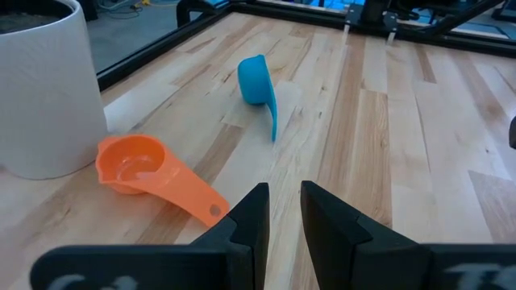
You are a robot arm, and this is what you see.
Do you need to move left to be aligned with the orange cup at pixel column 140, row 168? (Y/N) Y
Do you need to move left to be aligned with the white plant pot at pixel column 52, row 119? (Y/N) Y
Do you need to move left to be aligned with the light blue cup at pixel column 256, row 89? (Y/N) Y
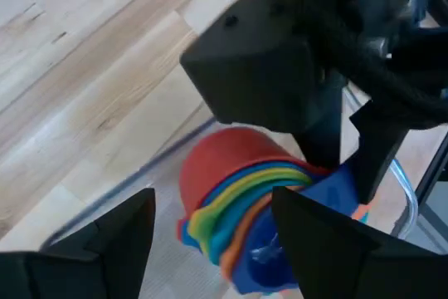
Do you need to move left to be aligned with the red cup at pixel column 236, row 148? (Y/N) N
